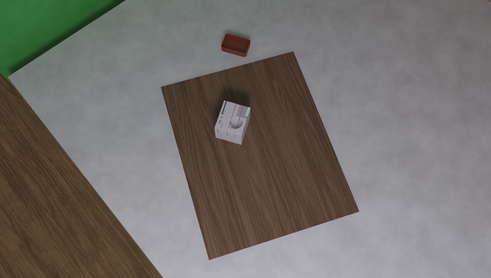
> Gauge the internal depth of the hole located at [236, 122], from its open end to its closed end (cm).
1.1
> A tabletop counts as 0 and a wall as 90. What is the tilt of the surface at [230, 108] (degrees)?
0
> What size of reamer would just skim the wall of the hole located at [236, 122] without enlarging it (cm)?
2.8
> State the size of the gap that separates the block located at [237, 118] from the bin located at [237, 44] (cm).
15.7
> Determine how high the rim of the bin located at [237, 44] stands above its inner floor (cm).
1.4
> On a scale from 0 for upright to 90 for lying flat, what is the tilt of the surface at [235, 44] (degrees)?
90
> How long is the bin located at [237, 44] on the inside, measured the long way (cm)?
6.2
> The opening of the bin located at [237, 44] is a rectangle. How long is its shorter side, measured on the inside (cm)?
3.9
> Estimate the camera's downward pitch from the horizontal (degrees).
69
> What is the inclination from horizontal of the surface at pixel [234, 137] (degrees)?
90
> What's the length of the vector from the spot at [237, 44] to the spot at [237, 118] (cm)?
23.3
